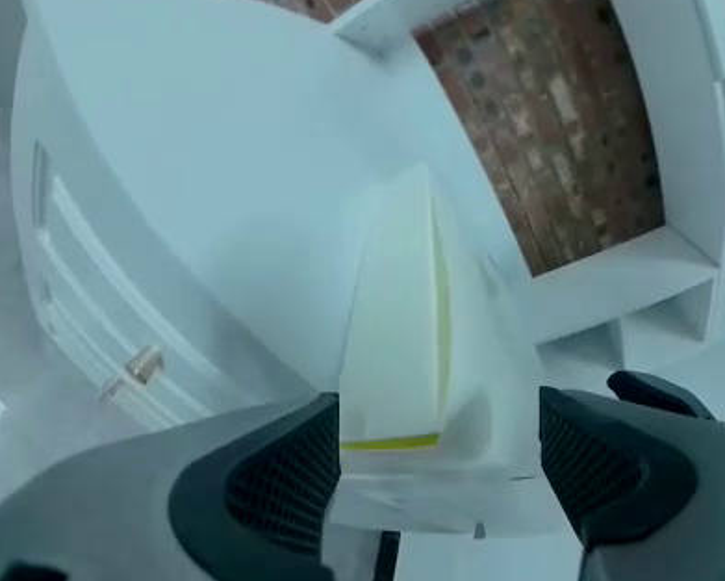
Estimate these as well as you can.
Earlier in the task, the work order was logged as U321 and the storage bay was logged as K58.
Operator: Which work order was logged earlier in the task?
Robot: U321
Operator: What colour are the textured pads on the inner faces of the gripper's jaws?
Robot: Black
Operator: What's the z-distance of the spot @ 540,99 from the camera? A rough figure will do.
Robot: ~45 centimeters
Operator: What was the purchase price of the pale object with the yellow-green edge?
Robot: The photo cannot show its price
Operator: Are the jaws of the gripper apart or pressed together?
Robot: The jaws of the gripper are apart.
Operator: what is distance between point 594,227 and the spot @ 540,99
A rough figure will do.
Robot: ~39 centimeters
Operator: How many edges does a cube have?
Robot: Twelve edges
